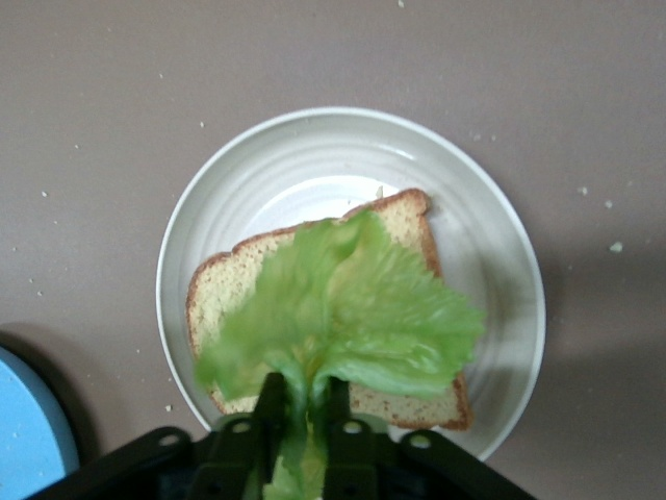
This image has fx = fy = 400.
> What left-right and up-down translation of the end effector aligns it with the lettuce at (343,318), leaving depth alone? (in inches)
Lining up the fingers on the lettuce at (343,318) means moving them 0.5 inches right and 1.5 inches up.
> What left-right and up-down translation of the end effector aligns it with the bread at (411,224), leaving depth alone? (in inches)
Lining up the fingers on the bread at (411,224) means moving them 1.8 inches right and 2.7 inches up.
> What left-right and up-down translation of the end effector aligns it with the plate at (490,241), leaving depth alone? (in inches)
Lining up the fingers on the plate at (490,241) means moving them 3.2 inches right and 2.4 inches up.
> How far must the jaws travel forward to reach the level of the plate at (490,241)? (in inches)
Moving straight along its axis, the tool tip reaches the level of the plate at (490,241) after 1.0 inches.
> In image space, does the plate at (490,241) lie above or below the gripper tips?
In the camera image, the plate at (490,241) is above the gripper tips.
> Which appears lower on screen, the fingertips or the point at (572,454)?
The point at (572,454) is lower in the image.
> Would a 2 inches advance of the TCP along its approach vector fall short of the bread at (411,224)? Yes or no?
no
